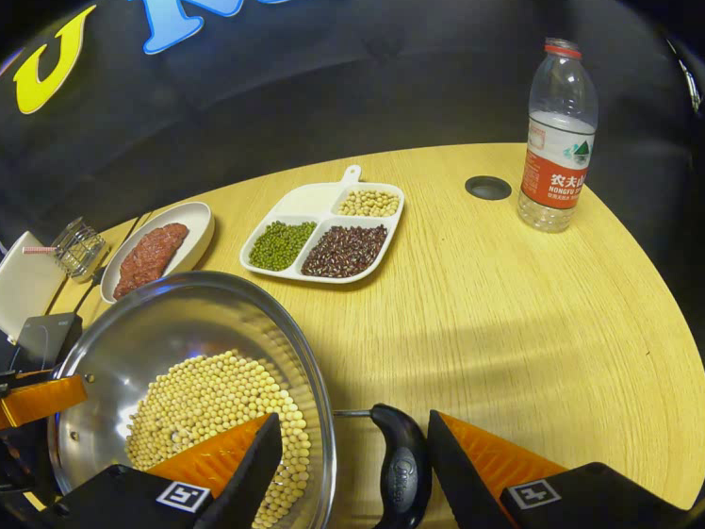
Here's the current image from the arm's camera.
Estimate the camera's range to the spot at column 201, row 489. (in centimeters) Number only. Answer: 5.8
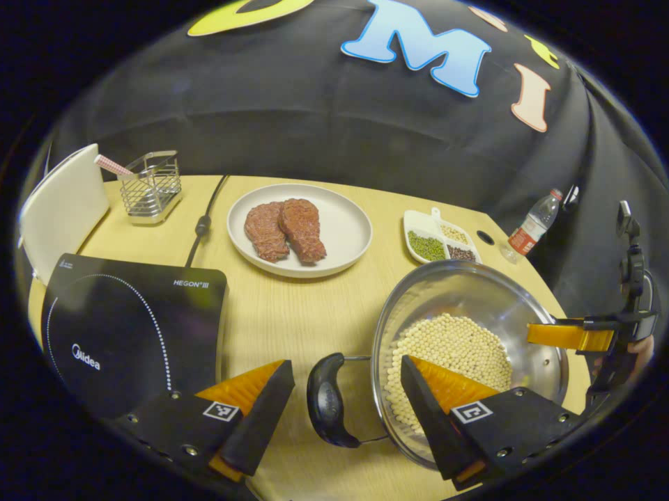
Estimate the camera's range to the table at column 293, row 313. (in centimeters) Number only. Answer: 22.6
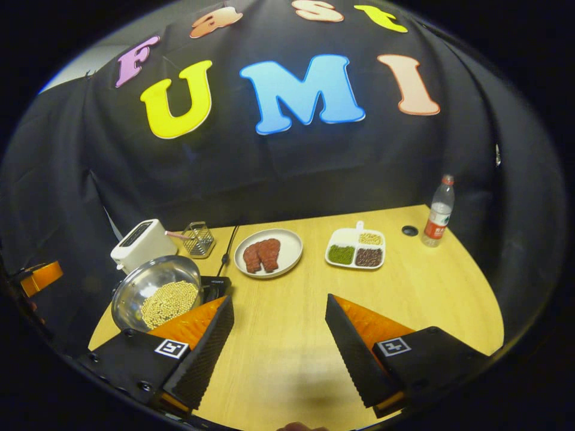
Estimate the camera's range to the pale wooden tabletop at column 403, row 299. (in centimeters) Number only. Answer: 32.1
